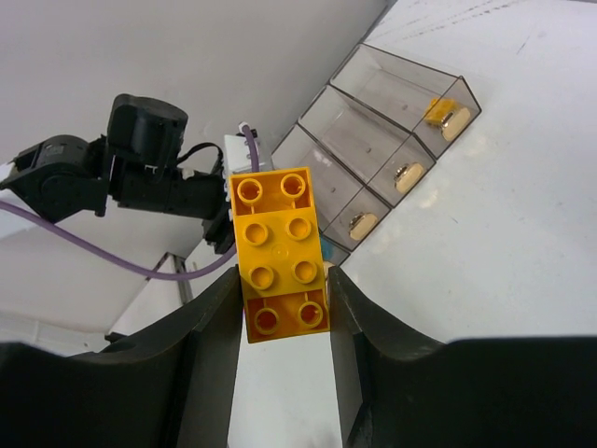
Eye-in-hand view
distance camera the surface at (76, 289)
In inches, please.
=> 32.0 in
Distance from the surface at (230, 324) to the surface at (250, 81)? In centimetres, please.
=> 68.3 cm
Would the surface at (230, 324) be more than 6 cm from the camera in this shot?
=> Yes
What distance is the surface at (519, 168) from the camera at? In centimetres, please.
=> 38.4 cm
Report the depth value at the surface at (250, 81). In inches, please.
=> 28.1 in
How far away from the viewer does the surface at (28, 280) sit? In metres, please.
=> 0.755 m
